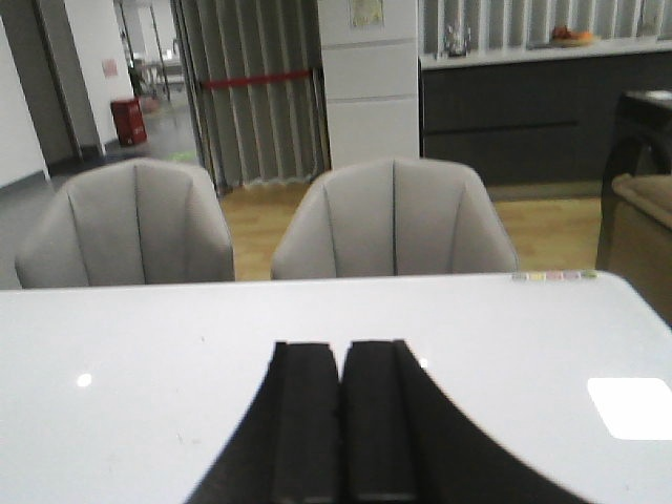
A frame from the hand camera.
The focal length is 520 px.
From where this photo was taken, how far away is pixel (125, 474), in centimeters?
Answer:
~56.9 cm.
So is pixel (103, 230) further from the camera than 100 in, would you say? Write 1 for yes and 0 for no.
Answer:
0
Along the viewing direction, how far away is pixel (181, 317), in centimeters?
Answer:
~87.1 cm.
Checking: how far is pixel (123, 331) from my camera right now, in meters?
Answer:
~0.848 m.
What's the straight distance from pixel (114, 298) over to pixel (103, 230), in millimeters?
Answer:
~346 mm.
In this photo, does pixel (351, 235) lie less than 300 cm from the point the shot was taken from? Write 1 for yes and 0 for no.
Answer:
1
